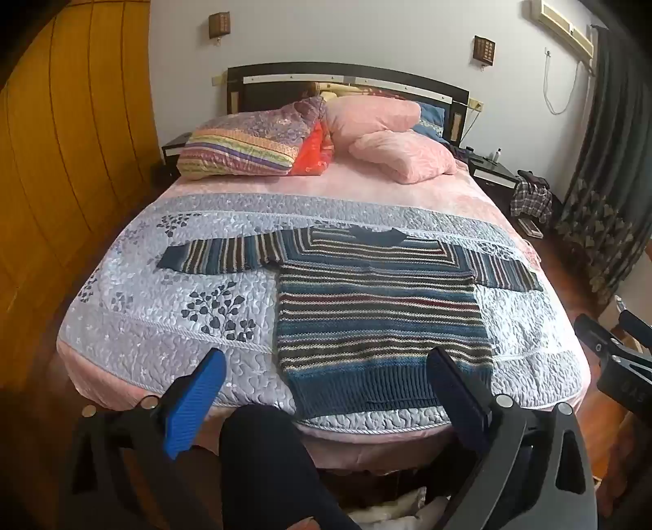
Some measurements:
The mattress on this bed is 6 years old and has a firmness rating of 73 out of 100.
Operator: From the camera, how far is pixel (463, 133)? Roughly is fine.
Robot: 163 cm.
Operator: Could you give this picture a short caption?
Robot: Striped sweater laid out on a bed
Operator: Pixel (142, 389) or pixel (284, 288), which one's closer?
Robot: Pixel (142, 389).
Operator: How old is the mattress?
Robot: 6 years
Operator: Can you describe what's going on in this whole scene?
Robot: A long-sleeved striped sweater is spread flat on a bed with a grey and white quilted cover and pink bedding. Pillows are piled against a dark headboard, with small wall lamps above and a dark curtain to the right. Dark gripper parts, one with a blue pad, reach in from the bottom of the view.
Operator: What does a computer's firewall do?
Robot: It filters network traffic to block unwanted connections.
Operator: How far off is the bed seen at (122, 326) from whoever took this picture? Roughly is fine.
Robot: 47 cm.
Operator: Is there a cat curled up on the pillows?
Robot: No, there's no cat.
